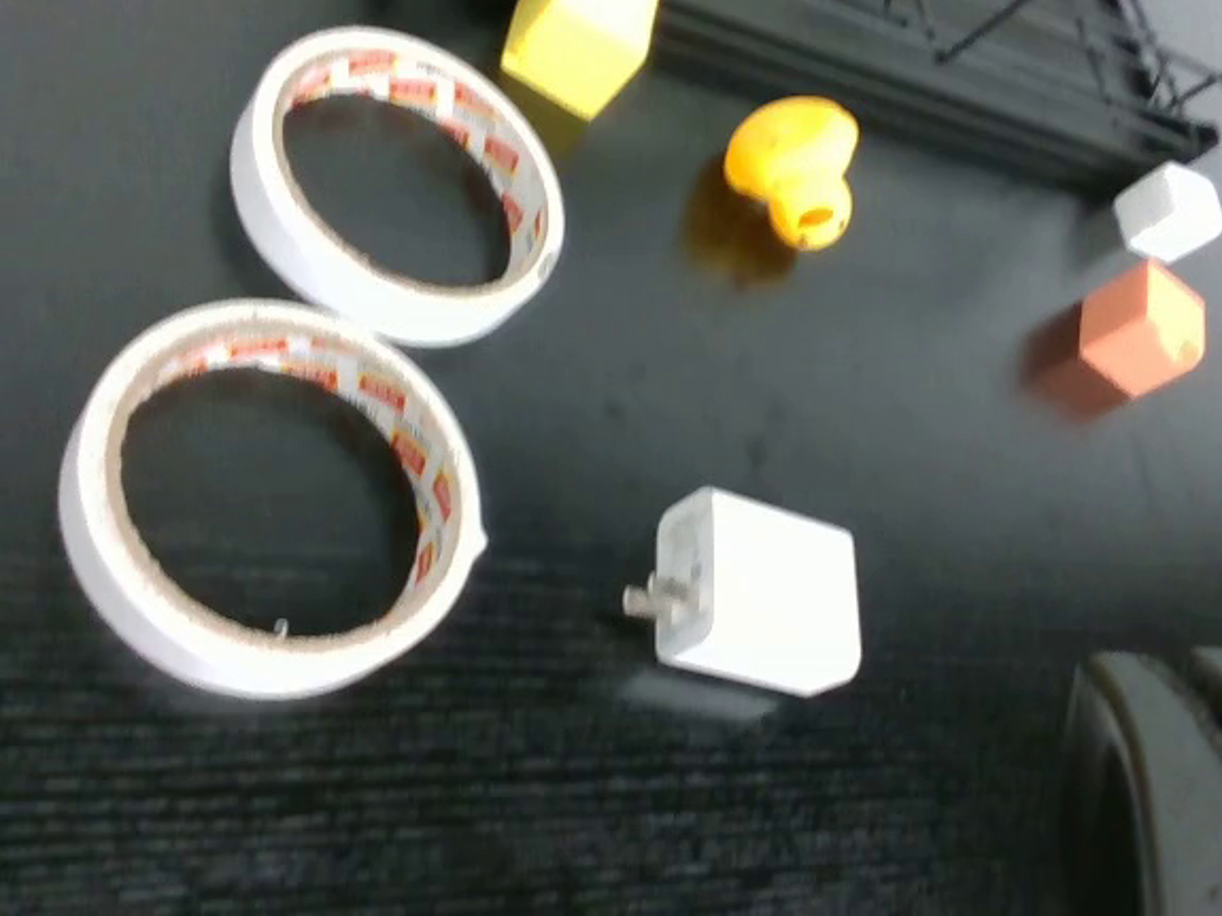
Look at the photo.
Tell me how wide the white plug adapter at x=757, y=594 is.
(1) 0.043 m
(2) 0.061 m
(2)

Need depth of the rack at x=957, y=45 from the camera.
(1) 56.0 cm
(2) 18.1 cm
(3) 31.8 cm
(1)

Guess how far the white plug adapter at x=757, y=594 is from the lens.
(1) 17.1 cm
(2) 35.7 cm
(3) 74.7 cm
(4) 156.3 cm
(2)

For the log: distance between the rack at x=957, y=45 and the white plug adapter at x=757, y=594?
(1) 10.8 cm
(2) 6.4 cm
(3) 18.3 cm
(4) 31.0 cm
(4)

